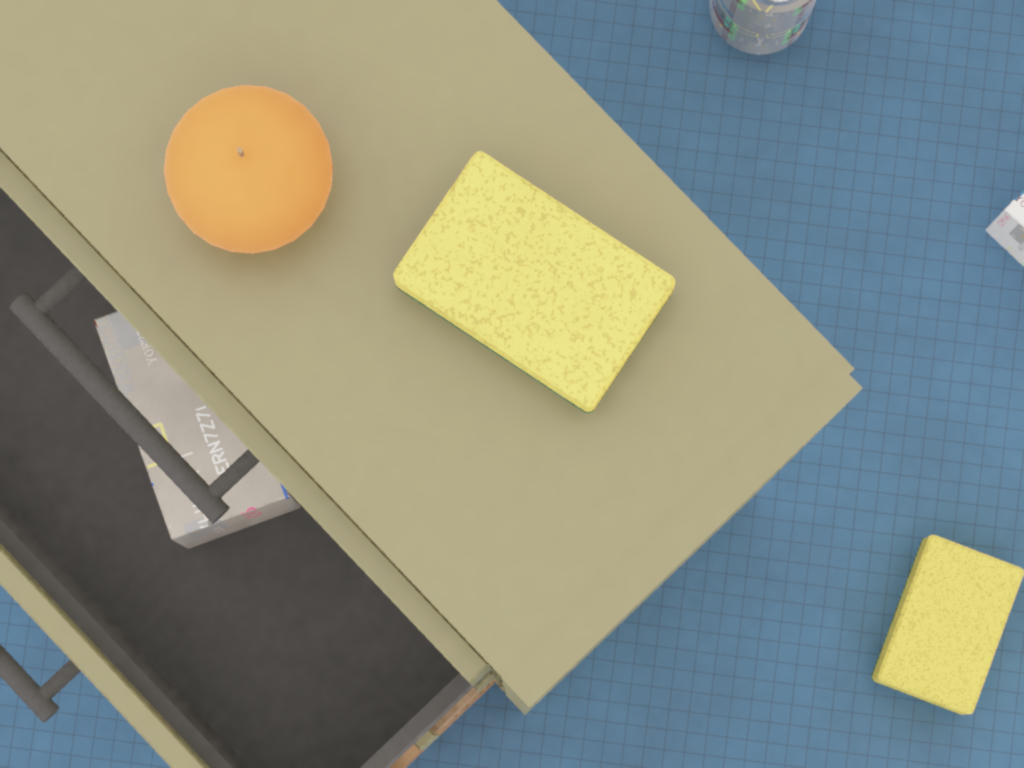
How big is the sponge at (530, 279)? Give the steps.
True size ≈ 10.4 cm
Opposite edges: (433, 215), (634, 348)
Apparent size = √((634 - 433)² + (348 - 215)²) = 241 px
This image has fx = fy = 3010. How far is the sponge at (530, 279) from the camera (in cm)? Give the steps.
Depth = focal length × true size / apparent size = 3010 × 10.4 / 241 = 129.9 cm
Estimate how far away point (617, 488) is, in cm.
131.3
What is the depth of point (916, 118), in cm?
197.1
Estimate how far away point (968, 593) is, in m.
1.90
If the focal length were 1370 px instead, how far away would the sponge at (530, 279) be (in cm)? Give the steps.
Depth = focal length × true size / apparent size = 1370 × 10.4 / 241 = 59.1 cm
